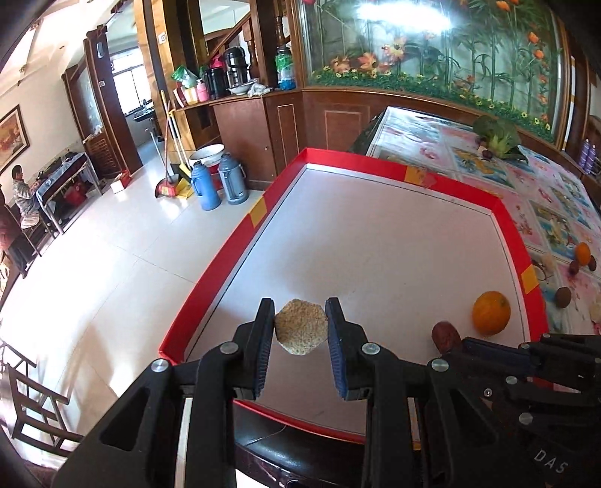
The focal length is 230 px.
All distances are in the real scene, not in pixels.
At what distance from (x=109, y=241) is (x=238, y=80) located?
1.665m

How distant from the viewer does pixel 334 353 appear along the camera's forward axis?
0.283ft

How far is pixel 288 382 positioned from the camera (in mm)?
118

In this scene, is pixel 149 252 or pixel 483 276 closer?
pixel 483 276

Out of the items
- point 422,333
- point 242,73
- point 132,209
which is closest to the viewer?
point 422,333

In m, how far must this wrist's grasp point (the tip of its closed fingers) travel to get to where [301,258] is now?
0.057

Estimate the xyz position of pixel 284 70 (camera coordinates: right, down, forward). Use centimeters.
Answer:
(-7.8, -106.3, 109.0)

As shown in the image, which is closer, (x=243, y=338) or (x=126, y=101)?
(x=243, y=338)

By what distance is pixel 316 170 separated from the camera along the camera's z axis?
10.73 inches

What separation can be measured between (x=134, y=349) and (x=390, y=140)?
1.305 m

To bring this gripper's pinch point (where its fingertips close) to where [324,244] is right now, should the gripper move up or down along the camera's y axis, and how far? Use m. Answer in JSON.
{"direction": "up", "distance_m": 0.038}

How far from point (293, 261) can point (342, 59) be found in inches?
56.05

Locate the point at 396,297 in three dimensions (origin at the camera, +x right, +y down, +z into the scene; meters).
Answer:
(0.070, 0.035, 0.152)

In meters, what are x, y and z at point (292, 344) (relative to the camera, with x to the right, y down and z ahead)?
(-0.002, 0.048, 0.107)

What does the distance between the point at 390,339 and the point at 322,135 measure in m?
1.480

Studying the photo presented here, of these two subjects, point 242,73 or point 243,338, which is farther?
point 242,73

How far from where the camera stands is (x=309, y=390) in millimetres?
114

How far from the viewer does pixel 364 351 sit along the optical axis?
7.4 cm

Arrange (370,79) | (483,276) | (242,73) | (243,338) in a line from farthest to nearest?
(242,73) > (370,79) > (483,276) > (243,338)

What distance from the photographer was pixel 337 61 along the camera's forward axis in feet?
3.390

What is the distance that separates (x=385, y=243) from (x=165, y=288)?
1.258 metres

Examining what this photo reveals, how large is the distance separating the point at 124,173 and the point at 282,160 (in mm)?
2414

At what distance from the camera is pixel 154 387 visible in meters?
0.053

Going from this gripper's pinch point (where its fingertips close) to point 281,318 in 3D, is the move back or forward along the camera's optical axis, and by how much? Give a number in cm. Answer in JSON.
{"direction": "back", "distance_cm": 2.0}

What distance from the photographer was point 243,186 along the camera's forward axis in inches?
61.96

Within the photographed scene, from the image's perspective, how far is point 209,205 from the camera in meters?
1.569

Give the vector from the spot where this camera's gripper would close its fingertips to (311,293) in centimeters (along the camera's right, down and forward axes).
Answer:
(1.0, -0.3, 2.8)
